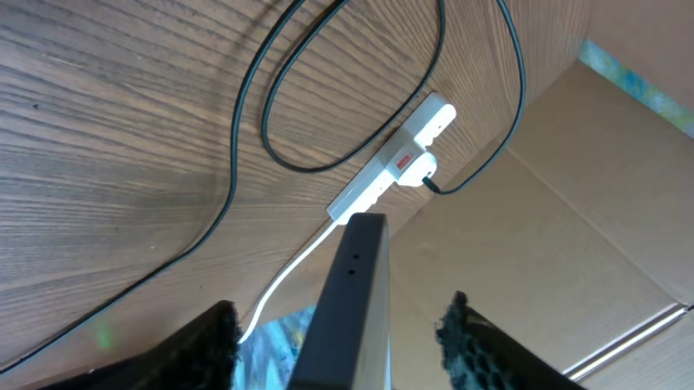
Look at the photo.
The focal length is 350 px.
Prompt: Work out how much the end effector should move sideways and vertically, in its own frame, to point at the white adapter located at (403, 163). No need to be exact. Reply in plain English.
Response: In the tool frame, pointing the fingers straight at the white adapter located at (403, 163) calls for a shift of 6 cm right and 7 cm down.

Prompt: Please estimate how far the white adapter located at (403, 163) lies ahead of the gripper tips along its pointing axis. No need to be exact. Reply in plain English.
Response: Counting only the direction the gripper points, the white adapter located at (403, 163) is ahead of the jaw tips by 31 cm.

